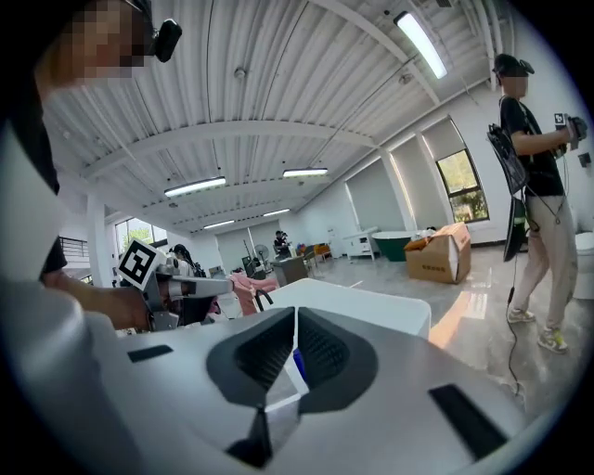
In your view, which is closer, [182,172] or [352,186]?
[182,172]

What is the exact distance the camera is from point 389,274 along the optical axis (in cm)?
234.7

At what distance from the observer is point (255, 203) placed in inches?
199.92

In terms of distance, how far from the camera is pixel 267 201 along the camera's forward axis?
525.2cm

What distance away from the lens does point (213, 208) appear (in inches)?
165.50

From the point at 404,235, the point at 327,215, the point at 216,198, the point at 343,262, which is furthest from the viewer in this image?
the point at 327,215

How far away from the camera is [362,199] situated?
13.229ft

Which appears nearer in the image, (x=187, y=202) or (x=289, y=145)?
(x=289, y=145)

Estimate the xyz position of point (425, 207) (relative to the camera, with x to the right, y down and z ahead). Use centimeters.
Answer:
(291.4, -71.3, 251.2)

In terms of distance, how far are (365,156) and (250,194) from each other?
3.63 metres

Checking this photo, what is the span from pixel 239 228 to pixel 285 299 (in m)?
5.09

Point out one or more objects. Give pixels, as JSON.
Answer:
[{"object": "bottle", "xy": [298, 363]}]

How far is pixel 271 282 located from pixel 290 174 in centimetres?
234.5

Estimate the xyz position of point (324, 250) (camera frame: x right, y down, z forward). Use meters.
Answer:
(1.006, 0.461, 5.383)

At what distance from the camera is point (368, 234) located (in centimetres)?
358.0

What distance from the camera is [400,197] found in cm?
290.3

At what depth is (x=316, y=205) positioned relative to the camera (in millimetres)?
5797

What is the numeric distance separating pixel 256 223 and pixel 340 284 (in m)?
4.31
